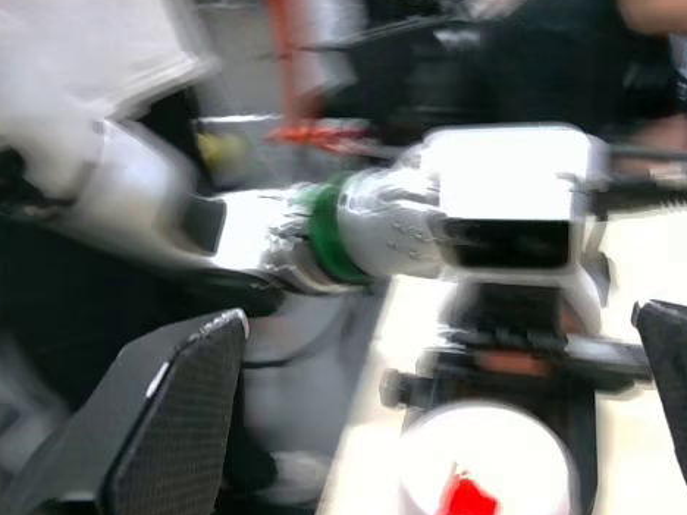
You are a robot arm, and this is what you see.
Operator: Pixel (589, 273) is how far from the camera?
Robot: 18.6 centimeters
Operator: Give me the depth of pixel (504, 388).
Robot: 18.1 centimeters
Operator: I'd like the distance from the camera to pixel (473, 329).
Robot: 18.8 centimeters
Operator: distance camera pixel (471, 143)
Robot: 18.2 centimeters
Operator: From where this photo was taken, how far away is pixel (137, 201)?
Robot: 31.5 centimeters
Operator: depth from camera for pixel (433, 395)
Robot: 18.6 centimeters
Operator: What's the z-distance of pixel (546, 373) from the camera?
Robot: 17.6 centimeters
